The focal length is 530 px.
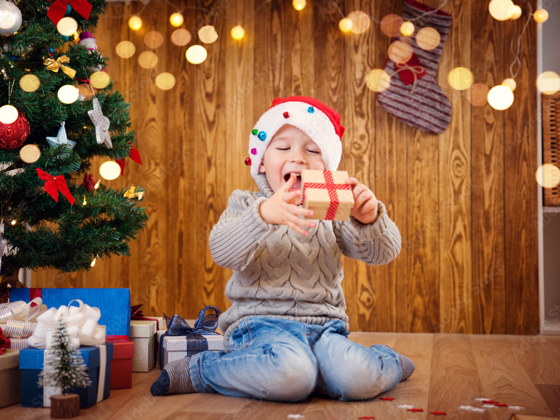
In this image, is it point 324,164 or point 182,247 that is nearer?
point 324,164

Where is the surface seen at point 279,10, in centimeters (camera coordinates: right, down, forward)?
(0, -88, 234)

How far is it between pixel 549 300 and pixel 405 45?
1.31 m

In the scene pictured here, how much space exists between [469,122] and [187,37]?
4.24 feet

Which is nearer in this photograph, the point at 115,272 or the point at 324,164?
the point at 324,164

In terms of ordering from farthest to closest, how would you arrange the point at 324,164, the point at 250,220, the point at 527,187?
the point at 527,187
the point at 324,164
the point at 250,220

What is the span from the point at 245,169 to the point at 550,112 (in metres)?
1.28

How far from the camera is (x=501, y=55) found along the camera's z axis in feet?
7.16

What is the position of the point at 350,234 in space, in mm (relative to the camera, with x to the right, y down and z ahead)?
(176, 61, 1308)

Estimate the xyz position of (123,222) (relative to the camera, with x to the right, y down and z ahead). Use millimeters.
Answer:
(-456, 36, 1553)

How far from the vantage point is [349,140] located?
2.26m

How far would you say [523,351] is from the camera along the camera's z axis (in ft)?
5.74

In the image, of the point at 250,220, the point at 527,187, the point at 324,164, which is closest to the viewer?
the point at 250,220

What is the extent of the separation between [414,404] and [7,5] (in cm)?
134

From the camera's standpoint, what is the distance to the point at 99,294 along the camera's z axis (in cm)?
145

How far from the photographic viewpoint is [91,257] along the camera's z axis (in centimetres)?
153

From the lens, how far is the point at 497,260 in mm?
2143

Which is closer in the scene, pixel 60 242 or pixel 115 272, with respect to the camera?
pixel 60 242

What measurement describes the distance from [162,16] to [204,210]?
2.97ft

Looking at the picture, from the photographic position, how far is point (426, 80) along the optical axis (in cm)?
219

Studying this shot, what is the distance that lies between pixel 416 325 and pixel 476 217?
510mm

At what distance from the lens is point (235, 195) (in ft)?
4.57

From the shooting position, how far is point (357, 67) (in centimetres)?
227
